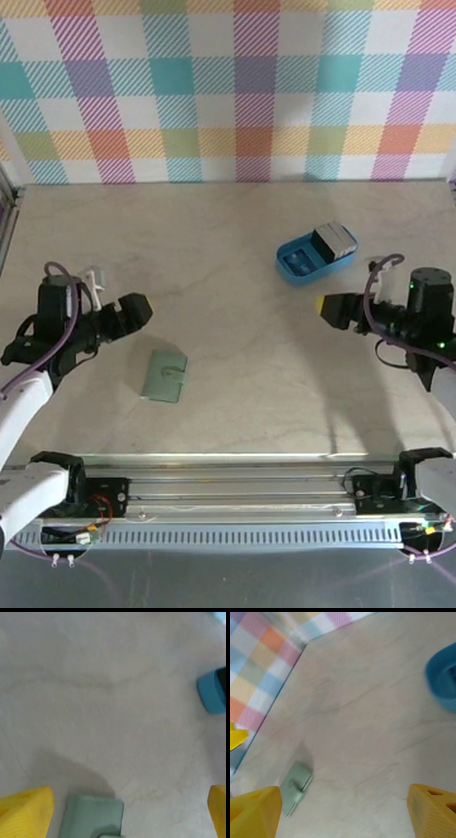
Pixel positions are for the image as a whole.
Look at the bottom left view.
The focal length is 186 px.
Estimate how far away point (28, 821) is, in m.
0.071
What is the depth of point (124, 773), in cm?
26.9
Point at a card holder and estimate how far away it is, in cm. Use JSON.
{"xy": [94, 815], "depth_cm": 22.3}
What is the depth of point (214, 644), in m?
0.525
